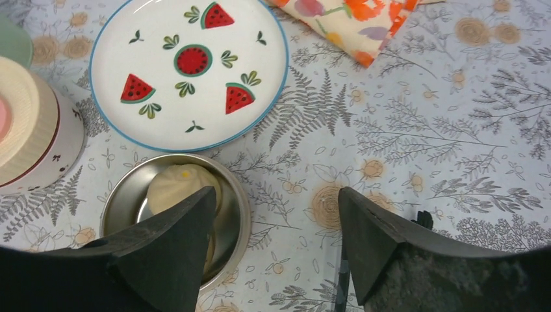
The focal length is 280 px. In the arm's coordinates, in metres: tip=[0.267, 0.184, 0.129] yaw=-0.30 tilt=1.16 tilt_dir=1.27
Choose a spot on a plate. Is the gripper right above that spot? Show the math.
Plate: pixel (188, 97)
Where the gripper would land: (279, 214)
Gap right in the image ≈ -0.093 m
Gap up in the image ≈ 0.120 m
Image right, in the arm's axes = (cos(yaw), sin(yaw)) = (cos(-0.30), sin(-0.30)) = (0.955, -0.296)
Image up, in the arm's axes = (-sin(yaw), cos(yaw)) = (0.296, 0.955)
Move = gap right × image right + gap up × image up = -0.093 × (0.955, -0.296) + 0.120 × (0.296, 0.955) = (-0.053, 0.142) m
Target = tip + move = (0.267, 0.184) + (-0.053, 0.142) = (0.214, 0.326) m
Length of the move = √((-0.053)² + 0.142²) = 0.152 m
Lined up (within 0.02 m)? 0.152 ≥ 0.02, so no
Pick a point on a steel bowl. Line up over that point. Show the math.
Steel bowl: pixel (120, 208)
Where the gripper would land: (279, 214)
Gap right in the image ≈ -0.128 m
Gap up in the image ≈ 0.002 m
Image right, in the arm's axes = (cos(yaw), sin(yaw)) = (cos(-0.30), sin(-0.30)) = (0.955, -0.296)
Image up, in the arm's axes = (-sin(yaw), cos(yaw)) = (0.296, 0.955)
Move = gap right × image right + gap up × image up = -0.128 × (0.955, -0.296) + 0.002 × (0.296, 0.955) = (-0.122, 0.040) m
Target = tip + move = (0.267, 0.184) + (-0.122, 0.040) = (0.145, 0.224) m
Length of the move = √((-0.122)² + 0.040²) = 0.128 m
Lined up before the move (within 0.02 m)? 0.128 ≥ 0.02, so no
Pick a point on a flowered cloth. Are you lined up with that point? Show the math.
Flowered cloth: pixel (351, 19)
Where the gripper would land: (279, 214)
Gap right in the image ≈ 0.075 m
Gap up in the image ≈ 0.188 m
Image right, in the arm's axes = (cos(yaw), sin(yaw)) = (cos(-0.30), sin(-0.30)) = (0.955, -0.296)
Image up, in the arm's axes = (-sin(yaw), cos(yaw)) = (0.296, 0.955)
Move = gap right × image right + gap up × image up = 0.075 × (0.955, -0.296) + 0.188 × (0.296, 0.955) = (0.127, 0.157) m
Target = tip + move = (0.267, 0.184) + (0.127, 0.157) = (0.394, 0.341) m
Length of the move = √(0.127² + 0.157²) = 0.202 m
Lined up (within 0.02 m)? 0.202 ≥ 0.02, so no
